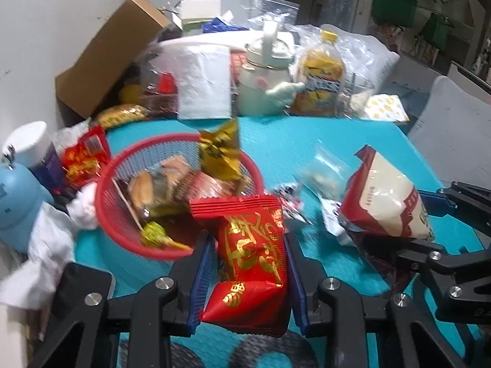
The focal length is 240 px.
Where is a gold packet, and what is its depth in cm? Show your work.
Pixel: (221, 154)
Edge pixels: (199, 154), (240, 150)
Span in the image = sqrt((240 - 199)**2 + (154 - 150)**2) = 41 px
Real span ~ 4.6 cm
Depth = focal length * real span / span in the image = 240 * 4.6 / 41 = 26.9 cm
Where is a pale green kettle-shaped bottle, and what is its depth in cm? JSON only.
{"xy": [266, 83], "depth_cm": 39.4}
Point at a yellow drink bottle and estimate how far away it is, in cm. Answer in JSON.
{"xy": [318, 80], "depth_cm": 42.7}
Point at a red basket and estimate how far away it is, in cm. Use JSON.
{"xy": [122, 220], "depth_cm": 23.5}
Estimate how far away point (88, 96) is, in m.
0.356
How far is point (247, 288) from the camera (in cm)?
8.6
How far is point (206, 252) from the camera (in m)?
0.099
